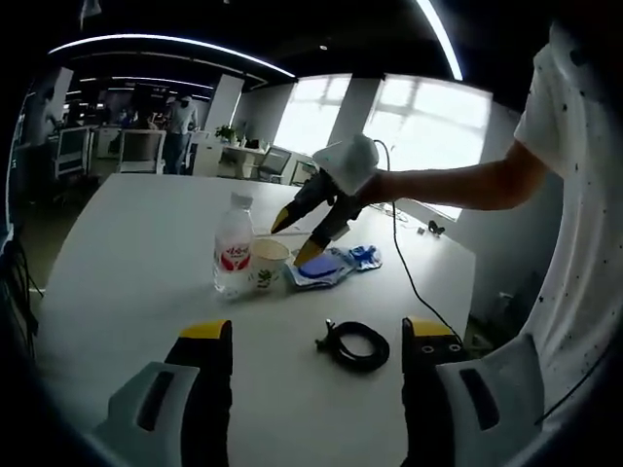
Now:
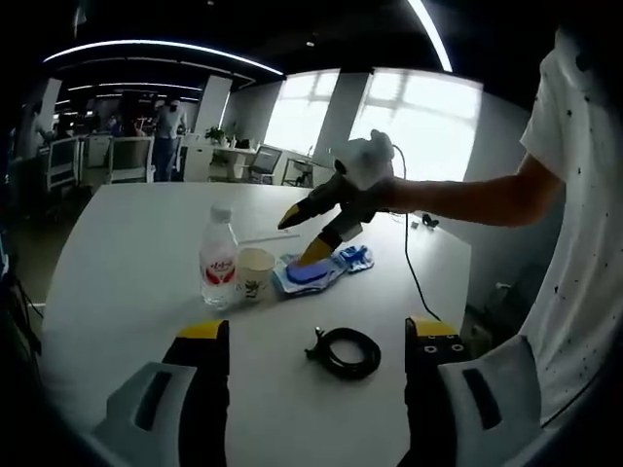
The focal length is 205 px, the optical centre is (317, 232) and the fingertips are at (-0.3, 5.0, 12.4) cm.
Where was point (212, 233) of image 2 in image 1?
[230, 219]
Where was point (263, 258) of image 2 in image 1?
[277, 249]
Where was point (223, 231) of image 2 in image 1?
[242, 217]
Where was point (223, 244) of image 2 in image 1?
[240, 231]
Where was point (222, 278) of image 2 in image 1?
[237, 265]
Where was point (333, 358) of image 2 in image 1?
[344, 350]
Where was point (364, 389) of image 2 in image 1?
[374, 382]
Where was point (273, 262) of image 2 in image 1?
[286, 253]
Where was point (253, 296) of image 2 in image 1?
[265, 286]
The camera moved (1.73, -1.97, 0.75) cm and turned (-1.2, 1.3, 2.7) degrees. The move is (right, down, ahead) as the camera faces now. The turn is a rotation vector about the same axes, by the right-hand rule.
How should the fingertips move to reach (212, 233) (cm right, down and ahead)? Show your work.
Match in image 1: (230, 219)
Lens distortion: too large to triangulate
Estimated depth ≈ 25.0 cm
Right of the camera ≈ -14.1 cm
Down from the camera ≈ 0.3 cm
From the fingertips = (right, down, depth) - fingertips = (-14.1, 0.3, 25.0) - (-0.3, 5.0, 12.4) = (-13.8, -4.7, 12.6) cm
Is that point where the fingertips would close? no
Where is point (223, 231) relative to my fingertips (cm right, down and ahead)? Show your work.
Match in image 1: (242, 217)
Lens distortion: small
With the camera's turn undone = (242, 217) rotated by (1.2, -1.3, -2.7) degrees = (236, 216)
Disparity in y = 216 - 231 = -15 px
Pixels from centre = 216 - 232 = -16 px
Depth = (focal length · move down - pixels from centre · move ahead) / disparity = (205 · (-1.97) - (-16) · 0.75) / (-15) = (-403.85 - (-12)) / (-15) = -391.85 / (-15) = 26.1 cm
Right of the camera ≈ -12.9 cm
Down from the camera ≈ -0.1 cm
From the fingertips = (right, down, depth) - fingertips = (-12.9, -0.1, 26.1) - (-0.3, 5.0, 12.4) = (-12.6, -5.1, 13.7) cm
Is that point where the fingertips would close? no
